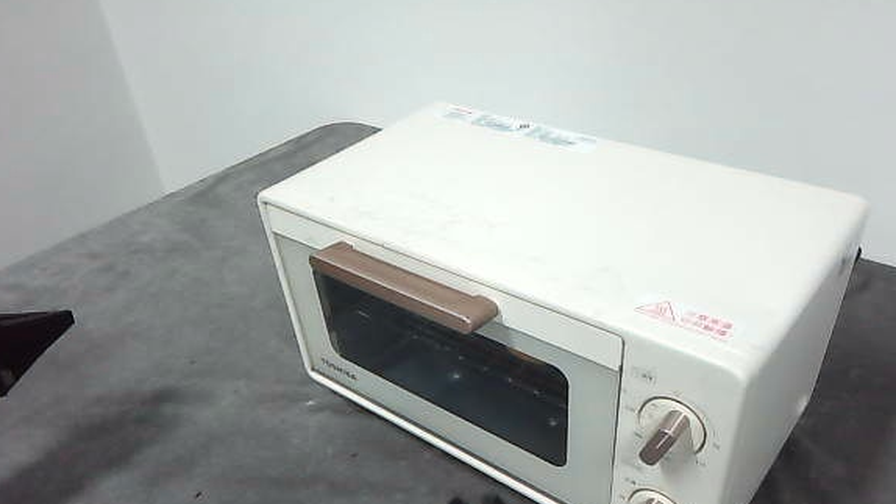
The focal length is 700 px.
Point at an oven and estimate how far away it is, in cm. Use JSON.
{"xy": [568, 323], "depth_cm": 38.5}
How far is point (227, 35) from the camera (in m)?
1.184
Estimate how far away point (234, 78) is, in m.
1.240
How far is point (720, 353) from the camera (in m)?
0.342
